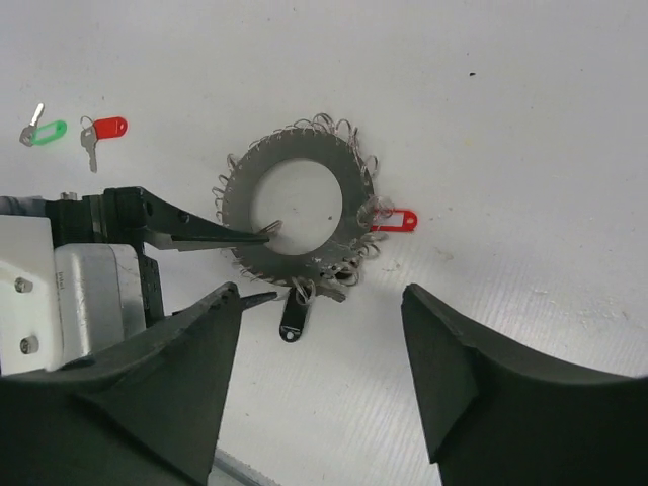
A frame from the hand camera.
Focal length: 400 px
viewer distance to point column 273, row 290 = 357 mm
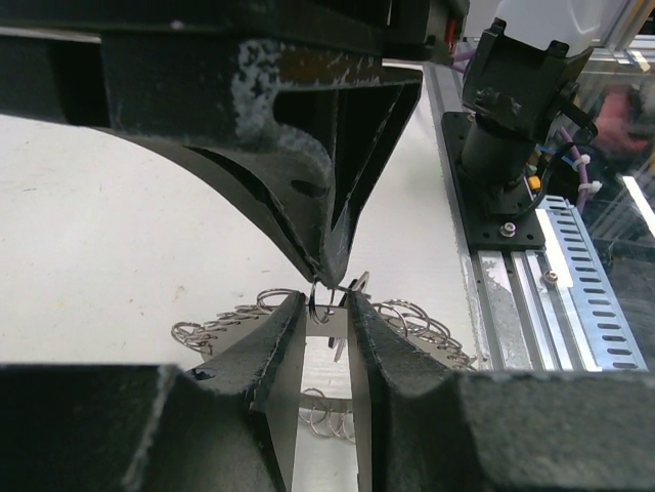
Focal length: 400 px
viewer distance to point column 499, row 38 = 295 mm
